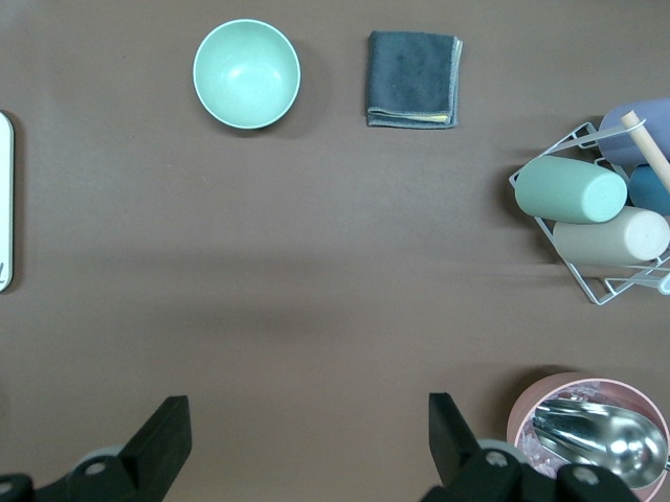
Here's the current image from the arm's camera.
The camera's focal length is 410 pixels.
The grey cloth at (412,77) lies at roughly 54.1cm from the camera.
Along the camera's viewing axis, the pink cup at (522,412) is 52.3cm out.
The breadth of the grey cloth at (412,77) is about 12.1cm.
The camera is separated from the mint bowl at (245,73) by 54.4cm.
